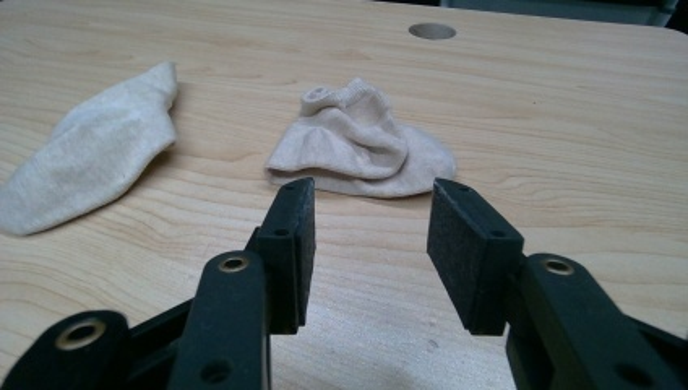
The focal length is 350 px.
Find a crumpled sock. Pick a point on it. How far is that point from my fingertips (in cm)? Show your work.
Where the fingertips would meet: at (371, 215), depth: about 11.2 cm
Crumpled sock: at (362, 147), depth: about 19.7 cm
Ahead = object depth - fingertip depth = 19.7 - 11.2 = 8.5 cm
Right of the fingertips: about 0.2 cm
Down from the fingertips: about -3.3 cm
Straight-line distance = sqrt(ahead^2 + right^2 + down^2) = sqrt(8.5^2 + 0.2^2 + (-3.3)^2) = 9.1 cm
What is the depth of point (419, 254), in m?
0.164
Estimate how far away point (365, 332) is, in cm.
13.8
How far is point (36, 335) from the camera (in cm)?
13.7
